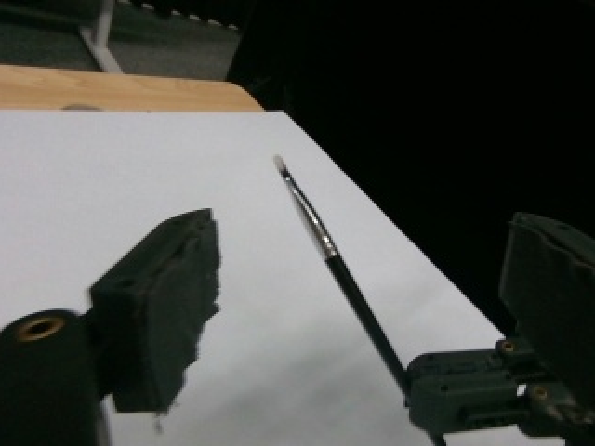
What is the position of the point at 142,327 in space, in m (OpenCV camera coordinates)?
(-0.026, 0.018, 0.070)

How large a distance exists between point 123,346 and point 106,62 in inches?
67.82

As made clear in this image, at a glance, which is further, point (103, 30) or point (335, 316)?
point (103, 30)

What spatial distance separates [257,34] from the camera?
1.349 metres

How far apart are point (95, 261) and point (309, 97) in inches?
50.59

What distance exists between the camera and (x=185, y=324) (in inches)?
3.30

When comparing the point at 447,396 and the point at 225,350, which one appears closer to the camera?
the point at 447,396

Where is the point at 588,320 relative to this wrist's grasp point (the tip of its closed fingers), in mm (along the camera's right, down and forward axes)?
(35, 10, -44)

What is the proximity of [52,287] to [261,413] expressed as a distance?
14.9cm

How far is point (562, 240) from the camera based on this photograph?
0.078 m

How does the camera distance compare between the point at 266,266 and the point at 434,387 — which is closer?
the point at 434,387

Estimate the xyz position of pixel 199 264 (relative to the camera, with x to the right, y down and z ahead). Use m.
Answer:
(-0.021, 0.009, 0.091)

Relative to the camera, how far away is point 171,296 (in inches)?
3.07

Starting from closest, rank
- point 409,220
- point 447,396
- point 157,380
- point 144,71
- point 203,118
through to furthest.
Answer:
point 157,380 → point 447,396 → point 203,118 → point 409,220 → point 144,71

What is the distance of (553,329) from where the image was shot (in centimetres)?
7.8

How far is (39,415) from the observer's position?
0.172 ft

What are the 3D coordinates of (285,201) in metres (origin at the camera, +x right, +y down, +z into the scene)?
(-0.012, -0.022, 0.421)

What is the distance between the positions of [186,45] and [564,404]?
221.2 cm

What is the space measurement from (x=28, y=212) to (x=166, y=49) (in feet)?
6.114

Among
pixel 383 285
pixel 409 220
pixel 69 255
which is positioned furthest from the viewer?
pixel 409 220

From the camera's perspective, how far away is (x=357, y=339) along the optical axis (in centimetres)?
33.1

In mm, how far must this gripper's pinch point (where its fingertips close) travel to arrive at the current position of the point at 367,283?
282

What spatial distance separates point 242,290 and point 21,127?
21.9 centimetres

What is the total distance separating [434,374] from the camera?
158 mm

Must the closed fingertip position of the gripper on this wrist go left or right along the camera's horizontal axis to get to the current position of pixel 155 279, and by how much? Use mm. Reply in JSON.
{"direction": "left", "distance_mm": 42}

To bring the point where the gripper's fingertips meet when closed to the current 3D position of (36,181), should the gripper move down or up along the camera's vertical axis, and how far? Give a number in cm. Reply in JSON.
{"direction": "up", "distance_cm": 3.8}

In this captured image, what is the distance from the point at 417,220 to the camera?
1.227 metres
